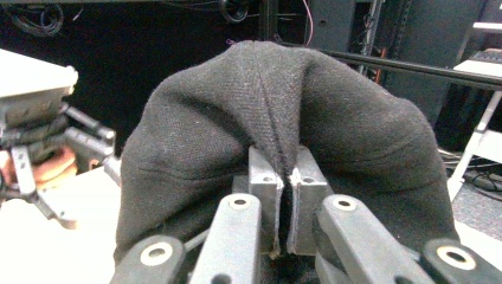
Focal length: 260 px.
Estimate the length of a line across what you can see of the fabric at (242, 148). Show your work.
Physical size ≈ 12.6 cm
Edge pixels: (123, 153), (435, 141)
Size in pixels = sqrt((435 - 123)^2 + (153 - 141)^2) = 312 px
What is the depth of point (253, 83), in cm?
8.7
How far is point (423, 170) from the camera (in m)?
0.098
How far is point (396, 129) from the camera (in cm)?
9.4
